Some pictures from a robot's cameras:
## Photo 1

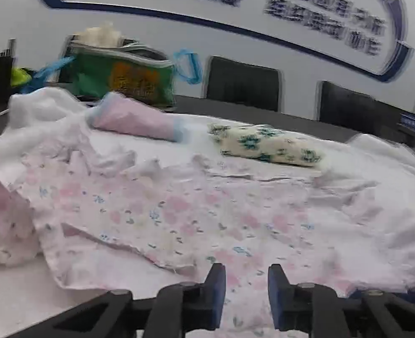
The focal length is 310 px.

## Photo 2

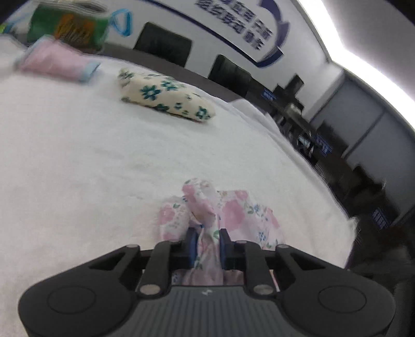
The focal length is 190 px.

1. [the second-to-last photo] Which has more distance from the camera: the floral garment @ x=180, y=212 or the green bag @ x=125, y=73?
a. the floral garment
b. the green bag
b. the green bag
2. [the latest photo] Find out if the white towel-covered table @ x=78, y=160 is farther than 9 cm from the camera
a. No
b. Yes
b. Yes
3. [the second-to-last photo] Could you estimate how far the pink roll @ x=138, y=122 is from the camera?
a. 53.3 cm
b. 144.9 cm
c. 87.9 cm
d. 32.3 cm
a. 53.3 cm
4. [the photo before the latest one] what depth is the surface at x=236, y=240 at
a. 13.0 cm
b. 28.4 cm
b. 28.4 cm
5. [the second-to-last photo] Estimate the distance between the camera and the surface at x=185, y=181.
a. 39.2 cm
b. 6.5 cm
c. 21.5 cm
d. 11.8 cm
a. 39.2 cm
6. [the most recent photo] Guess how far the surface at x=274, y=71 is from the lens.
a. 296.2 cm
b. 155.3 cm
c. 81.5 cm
a. 296.2 cm
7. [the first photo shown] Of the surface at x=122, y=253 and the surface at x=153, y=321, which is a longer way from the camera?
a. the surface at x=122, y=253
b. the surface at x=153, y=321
a. the surface at x=122, y=253
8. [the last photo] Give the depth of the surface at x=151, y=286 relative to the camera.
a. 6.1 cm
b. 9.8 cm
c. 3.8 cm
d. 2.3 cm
a. 6.1 cm
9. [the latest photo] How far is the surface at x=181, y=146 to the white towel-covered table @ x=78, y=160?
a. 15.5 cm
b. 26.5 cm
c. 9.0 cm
a. 15.5 cm
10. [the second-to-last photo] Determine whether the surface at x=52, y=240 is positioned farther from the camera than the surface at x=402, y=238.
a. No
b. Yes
a. No
